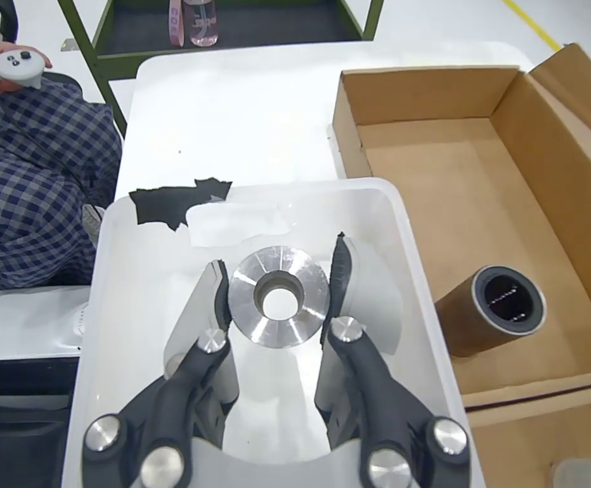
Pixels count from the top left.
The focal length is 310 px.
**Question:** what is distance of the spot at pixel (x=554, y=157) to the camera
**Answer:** About 30.6 centimeters

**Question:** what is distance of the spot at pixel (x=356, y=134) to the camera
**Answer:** About 28.3 centimeters

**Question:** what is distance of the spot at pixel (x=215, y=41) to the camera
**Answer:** About 80.6 centimeters

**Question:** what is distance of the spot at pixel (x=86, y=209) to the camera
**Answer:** About 53.9 centimeters

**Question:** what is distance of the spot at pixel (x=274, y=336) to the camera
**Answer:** About 10.6 centimeters

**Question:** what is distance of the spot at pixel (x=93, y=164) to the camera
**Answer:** About 54.0 centimeters

